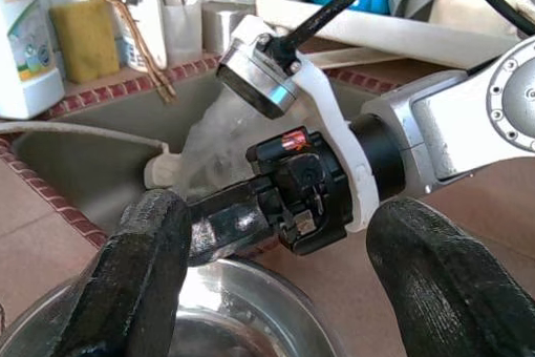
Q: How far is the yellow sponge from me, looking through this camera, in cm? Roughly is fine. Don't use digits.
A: fifty-one centimetres
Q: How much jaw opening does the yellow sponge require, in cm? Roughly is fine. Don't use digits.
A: seven centimetres
